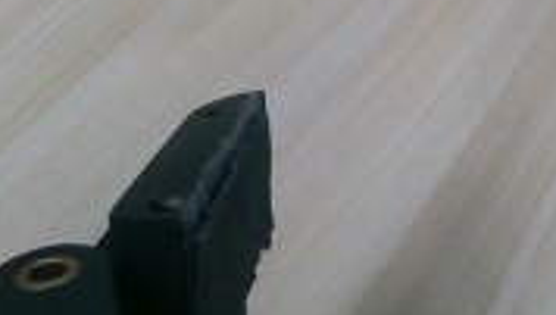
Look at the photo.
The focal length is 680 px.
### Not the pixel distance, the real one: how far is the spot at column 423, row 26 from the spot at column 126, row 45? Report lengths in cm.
7.5 centimetres

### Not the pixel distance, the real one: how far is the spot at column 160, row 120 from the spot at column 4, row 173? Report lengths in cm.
3.4 centimetres

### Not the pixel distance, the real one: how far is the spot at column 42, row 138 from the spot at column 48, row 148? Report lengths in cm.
0.3 centimetres

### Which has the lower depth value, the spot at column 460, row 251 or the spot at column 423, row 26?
the spot at column 460, row 251

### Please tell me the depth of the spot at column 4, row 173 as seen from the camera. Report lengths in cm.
15.9 centimetres

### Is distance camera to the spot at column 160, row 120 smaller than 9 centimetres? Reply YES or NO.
NO

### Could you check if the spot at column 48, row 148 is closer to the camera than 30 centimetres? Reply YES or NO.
YES

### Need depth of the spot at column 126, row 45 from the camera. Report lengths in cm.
17.3 centimetres

